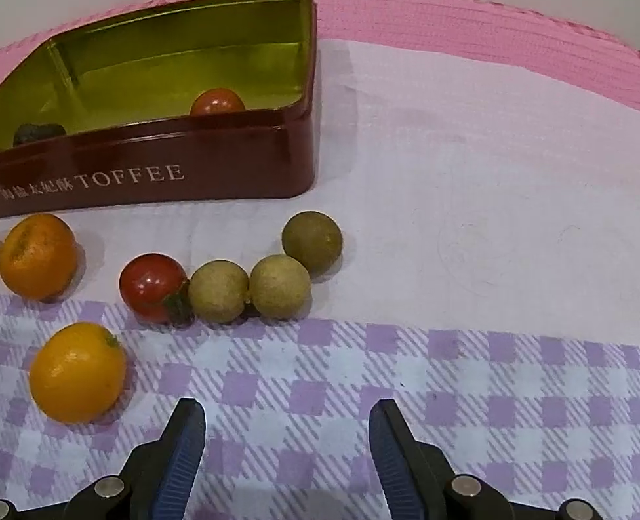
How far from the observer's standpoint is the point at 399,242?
18.1cm

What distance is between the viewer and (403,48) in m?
0.29

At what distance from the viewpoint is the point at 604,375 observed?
0.14 metres

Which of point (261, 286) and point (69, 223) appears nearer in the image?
point (261, 286)

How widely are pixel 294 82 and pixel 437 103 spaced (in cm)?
9.6

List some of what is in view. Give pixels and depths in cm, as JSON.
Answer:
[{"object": "red tomato", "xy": [217, 103], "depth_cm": 20.2}, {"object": "dark red TOFFEE tin", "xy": [132, 187], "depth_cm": 18.6}]

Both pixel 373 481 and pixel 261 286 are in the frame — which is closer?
pixel 373 481

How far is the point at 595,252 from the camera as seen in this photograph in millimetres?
180

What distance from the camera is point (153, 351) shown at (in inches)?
5.91

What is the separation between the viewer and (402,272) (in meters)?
0.17

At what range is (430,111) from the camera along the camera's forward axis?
239 millimetres

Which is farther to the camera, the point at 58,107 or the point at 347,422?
the point at 58,107

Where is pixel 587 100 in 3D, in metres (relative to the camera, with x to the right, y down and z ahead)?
(0.227, -0.140, 0.269)

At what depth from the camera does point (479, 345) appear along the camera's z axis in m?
0.15

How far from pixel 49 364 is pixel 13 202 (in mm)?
134

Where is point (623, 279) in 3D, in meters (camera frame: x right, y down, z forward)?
(0.162, 0.005, 0.171)

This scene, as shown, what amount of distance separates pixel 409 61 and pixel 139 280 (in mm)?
249

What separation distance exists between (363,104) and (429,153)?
5.7 centimetres
